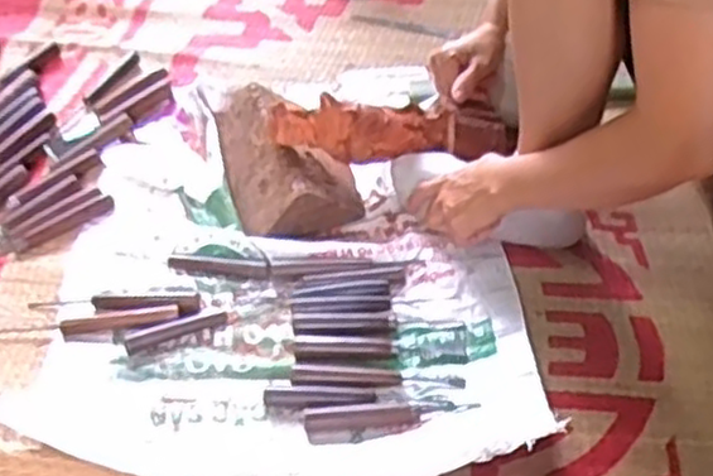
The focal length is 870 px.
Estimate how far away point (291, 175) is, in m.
0.96
